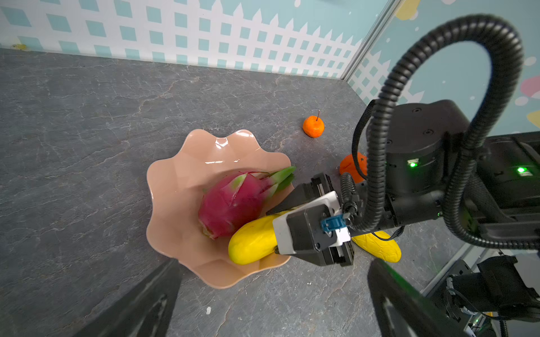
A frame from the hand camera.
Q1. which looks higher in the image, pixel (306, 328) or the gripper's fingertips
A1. the gripper's fingertips

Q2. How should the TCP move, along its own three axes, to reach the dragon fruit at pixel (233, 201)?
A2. left by 0.054 m, down by 0.079 m and forward by 0.156 m

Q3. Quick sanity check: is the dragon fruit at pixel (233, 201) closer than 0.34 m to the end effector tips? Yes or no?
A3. yes

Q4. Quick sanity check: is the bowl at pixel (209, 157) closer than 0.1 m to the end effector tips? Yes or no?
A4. no

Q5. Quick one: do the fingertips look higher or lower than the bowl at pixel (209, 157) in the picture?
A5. lower

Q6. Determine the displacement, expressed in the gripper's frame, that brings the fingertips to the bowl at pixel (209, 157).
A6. left by 0.118 m, down by 0.065 m and forward by 0.265 m

